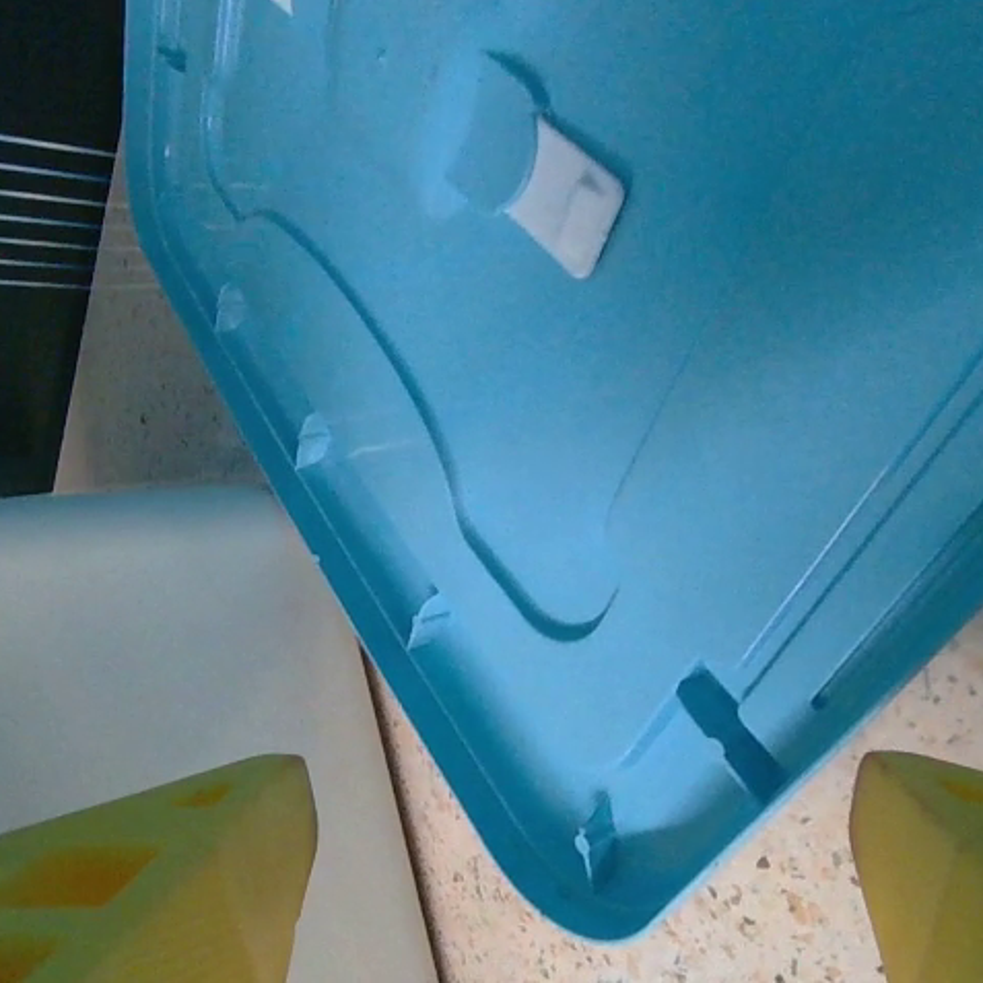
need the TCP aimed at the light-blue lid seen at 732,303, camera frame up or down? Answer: up
